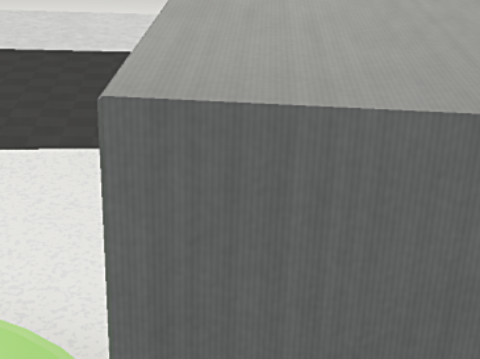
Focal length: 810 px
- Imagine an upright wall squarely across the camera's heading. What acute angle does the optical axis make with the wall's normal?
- 22 degrees.
